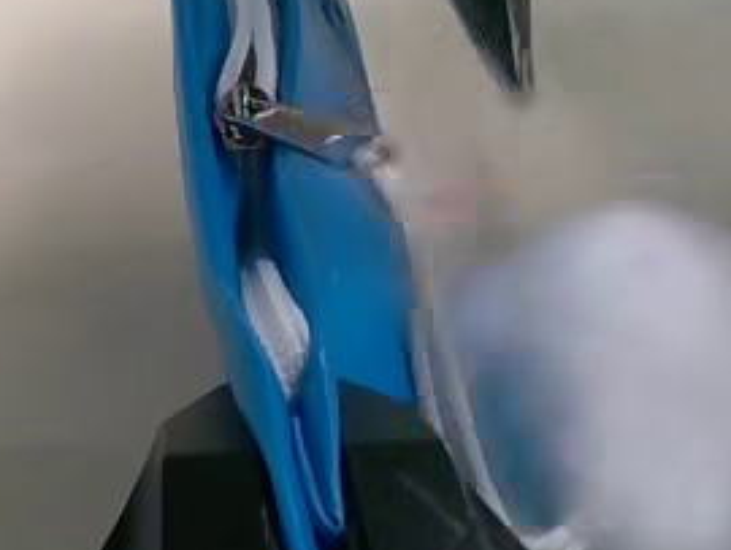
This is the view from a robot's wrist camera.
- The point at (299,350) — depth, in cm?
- 8.4 cm
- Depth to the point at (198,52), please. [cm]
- 11.8 cm
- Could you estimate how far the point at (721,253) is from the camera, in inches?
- 9.3 in
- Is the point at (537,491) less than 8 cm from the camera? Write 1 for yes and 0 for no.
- 0
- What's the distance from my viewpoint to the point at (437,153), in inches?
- 10.8 in
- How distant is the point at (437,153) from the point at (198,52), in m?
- 0.160 m
